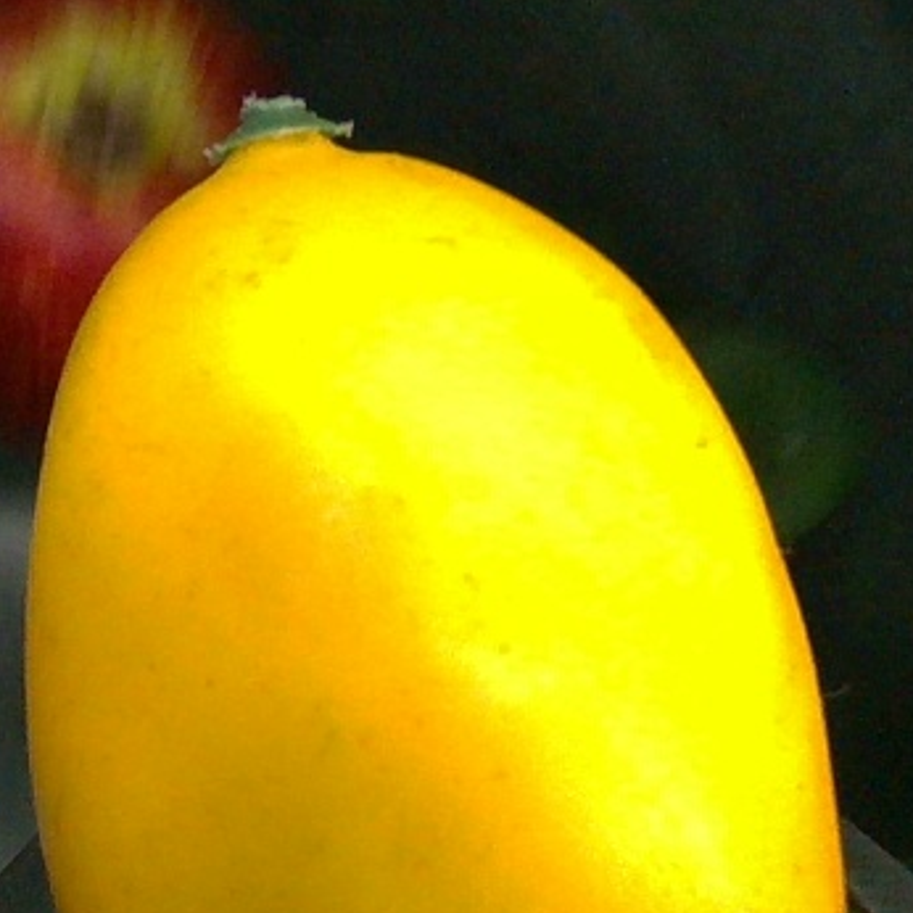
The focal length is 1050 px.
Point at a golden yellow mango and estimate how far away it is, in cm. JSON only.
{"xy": [439, 690], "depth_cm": 6.0}
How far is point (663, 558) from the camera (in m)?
0.064
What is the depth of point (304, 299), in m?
0.066
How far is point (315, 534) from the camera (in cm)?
6.2
